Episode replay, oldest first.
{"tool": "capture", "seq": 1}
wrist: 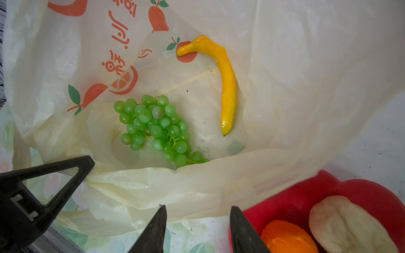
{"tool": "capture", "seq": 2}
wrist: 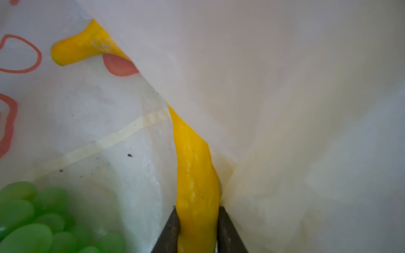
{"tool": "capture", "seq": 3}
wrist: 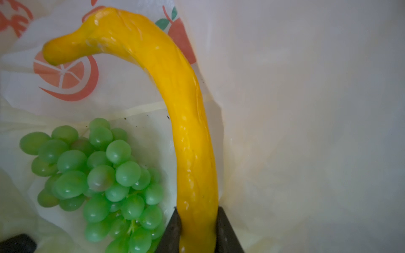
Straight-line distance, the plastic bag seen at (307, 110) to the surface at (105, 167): 8 inches.
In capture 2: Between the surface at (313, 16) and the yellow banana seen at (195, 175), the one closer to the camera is the yellow banana seen at (195, 175).
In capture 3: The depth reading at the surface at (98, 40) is 3 inches.
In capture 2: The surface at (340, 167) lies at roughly 4 inches from the camera.
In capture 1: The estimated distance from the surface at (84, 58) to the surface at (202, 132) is 7 inches.
